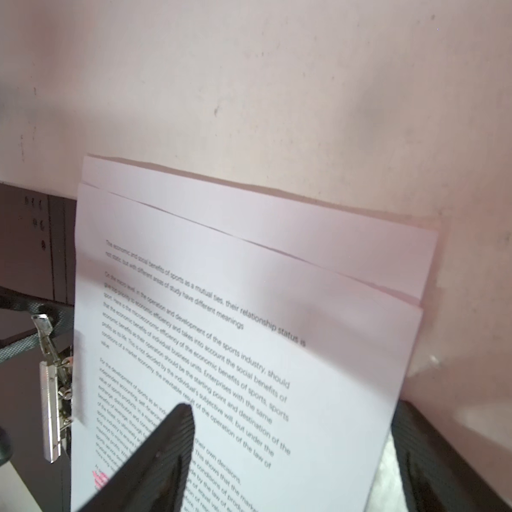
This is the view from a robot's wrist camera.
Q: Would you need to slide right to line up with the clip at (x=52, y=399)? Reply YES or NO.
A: NO.
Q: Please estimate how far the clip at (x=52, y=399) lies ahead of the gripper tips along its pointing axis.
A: About 7.7cm along the axis.
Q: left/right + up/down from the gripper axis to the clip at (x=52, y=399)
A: Go 16.5cm to the left and 8.8cm down.
